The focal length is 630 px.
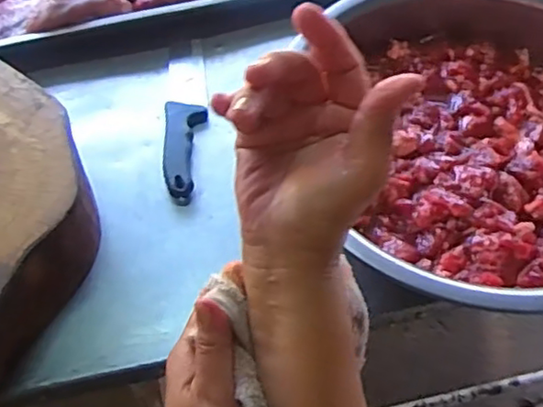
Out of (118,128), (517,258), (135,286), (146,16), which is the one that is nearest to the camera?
(517,258)

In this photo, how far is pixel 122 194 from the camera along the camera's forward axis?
68.5 cm

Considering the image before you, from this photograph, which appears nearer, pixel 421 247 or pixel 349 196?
pixel 349 196

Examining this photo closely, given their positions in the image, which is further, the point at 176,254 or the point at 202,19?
the point at 202,19

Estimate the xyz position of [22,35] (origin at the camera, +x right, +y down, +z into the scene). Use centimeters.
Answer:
(-32.3, -21.8, 77.6)

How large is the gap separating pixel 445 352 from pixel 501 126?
2.715 ft

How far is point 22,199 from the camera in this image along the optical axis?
57.8 centimetres

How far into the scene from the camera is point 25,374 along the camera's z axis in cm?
57.9

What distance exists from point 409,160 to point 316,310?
0.314m

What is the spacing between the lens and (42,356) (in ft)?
1.941

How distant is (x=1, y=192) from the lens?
1.911ft

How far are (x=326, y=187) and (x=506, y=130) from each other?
378 mm

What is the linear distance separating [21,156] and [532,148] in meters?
0.501

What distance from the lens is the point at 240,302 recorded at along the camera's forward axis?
0.381 meters

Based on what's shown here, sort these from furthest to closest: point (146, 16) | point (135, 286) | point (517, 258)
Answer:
point (146, 16) → point (135, 286) → point (517, 258)

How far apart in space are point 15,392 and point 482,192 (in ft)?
1.550

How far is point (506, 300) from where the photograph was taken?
20.58 inches

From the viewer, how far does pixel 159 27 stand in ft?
2.734

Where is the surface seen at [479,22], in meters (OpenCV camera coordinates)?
(0.250, -0.222, 0.794)

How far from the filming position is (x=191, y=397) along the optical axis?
0.357 metres

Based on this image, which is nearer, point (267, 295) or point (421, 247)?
point (267, 295)

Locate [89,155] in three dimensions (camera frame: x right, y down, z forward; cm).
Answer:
(-20.9, -5.5, 69.6)

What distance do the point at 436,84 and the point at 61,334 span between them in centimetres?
45.9
